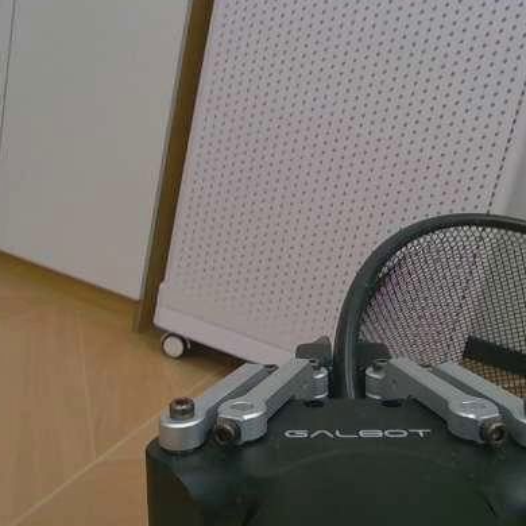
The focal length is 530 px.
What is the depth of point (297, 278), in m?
0.92
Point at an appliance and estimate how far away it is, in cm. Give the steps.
Pixel: (379, 115)
Opposite edges: (200, 88), (521, 149)
Apparent size = √((521 - 200)² + (149 - 88)²) = 327 px
Physical size ≈ 54.4 cm
Distance from the camera = focal length · physical size / apparent size = 530 · 54.4 / 327 = 88.2 cm
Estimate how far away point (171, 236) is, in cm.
106.1
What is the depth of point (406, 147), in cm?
83.6
